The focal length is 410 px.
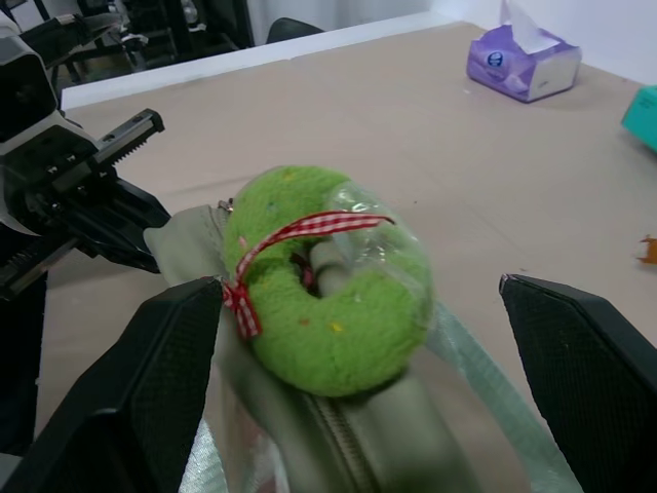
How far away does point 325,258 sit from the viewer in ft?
0.403

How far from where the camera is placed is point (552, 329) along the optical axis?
0.080 metres

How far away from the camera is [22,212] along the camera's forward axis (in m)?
0.182

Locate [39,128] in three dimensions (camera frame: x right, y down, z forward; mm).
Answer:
(-127, -52, 177)

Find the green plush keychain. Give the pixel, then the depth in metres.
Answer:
(325,278), 0.121 metres

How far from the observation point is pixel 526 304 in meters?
0.090

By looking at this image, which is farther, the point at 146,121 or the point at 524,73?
the point at 524,73

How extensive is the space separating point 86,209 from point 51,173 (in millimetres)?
21

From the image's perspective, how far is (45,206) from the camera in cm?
17.9

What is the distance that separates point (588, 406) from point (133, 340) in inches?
3.11

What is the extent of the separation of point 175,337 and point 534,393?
0.250ft

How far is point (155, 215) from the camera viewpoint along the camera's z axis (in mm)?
196

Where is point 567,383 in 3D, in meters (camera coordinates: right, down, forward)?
(0.045, 0.026, 0.075)

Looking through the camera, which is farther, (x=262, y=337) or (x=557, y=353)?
(x=262, y=337)

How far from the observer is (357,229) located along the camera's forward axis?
0.122m

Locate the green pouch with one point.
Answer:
(349, 452)

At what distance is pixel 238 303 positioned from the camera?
12.0 centimetres

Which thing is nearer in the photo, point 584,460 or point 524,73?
point 584,460

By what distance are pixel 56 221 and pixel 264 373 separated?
13.5 cm
